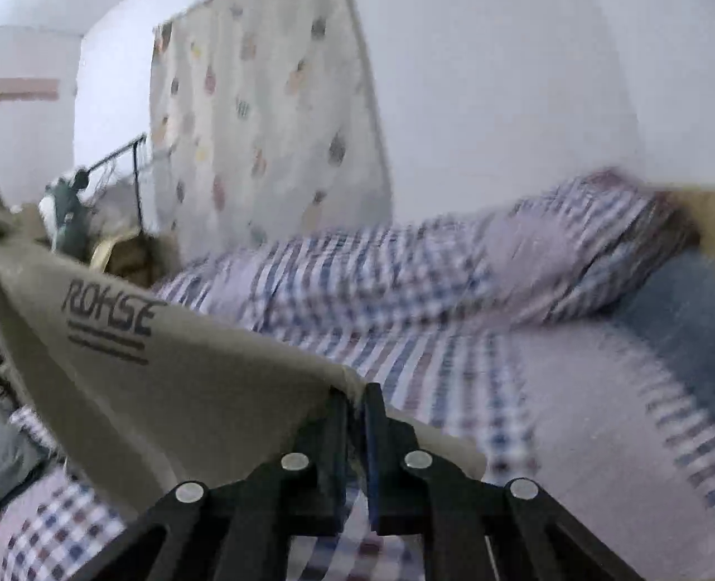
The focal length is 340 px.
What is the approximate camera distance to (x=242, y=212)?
1.469 meters

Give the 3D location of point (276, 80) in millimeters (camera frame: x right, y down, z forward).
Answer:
(-349, -928, 1283)

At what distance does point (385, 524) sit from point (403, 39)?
4.946ft

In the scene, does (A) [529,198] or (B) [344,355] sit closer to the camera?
(B) [344,355]

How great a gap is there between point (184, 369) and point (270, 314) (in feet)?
2.789

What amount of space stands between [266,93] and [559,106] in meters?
1.215

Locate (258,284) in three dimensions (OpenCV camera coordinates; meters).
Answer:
(-0.283, -0.018, 0.963)

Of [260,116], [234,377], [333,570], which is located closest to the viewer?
[234,377]

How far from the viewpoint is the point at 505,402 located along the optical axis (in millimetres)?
539

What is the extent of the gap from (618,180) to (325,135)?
1.106 m

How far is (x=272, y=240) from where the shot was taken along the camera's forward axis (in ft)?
4.788

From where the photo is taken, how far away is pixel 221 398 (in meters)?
0.115

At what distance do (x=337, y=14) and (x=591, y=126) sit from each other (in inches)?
44.82

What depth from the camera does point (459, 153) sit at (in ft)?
3.879

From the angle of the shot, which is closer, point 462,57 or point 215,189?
point 462,57

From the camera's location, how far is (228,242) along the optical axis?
59.84 inches

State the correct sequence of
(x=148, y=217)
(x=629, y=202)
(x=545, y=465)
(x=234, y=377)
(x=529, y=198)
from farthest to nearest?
1. (x=148, y=217)
2. (x=529, y=198)
3. (x=629, y=202)
4. (x=545, y=465)
5. (x=234, y=377)

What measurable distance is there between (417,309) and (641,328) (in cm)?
59.5

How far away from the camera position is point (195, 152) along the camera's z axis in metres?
1.466

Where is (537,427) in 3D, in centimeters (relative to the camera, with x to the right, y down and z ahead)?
(28.2, 21.1, 45.3)

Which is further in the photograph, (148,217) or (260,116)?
(148,217)

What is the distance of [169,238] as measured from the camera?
161.5cm

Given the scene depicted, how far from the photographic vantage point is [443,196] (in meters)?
1.237
